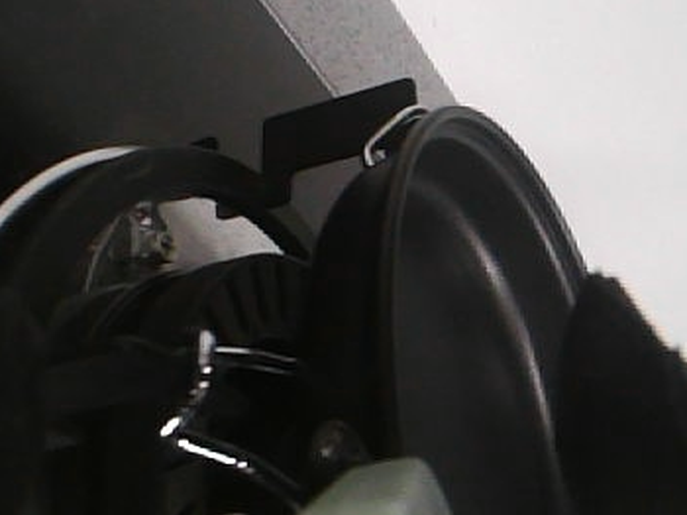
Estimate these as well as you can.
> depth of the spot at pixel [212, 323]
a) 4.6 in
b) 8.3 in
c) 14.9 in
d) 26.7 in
b
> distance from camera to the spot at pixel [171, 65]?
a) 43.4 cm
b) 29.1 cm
b
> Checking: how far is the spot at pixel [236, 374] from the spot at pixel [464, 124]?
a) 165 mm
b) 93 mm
b
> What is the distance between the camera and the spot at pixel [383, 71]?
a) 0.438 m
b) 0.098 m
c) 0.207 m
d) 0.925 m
a
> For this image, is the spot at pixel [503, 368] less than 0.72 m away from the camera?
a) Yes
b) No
a
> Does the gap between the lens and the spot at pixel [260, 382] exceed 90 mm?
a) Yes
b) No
a
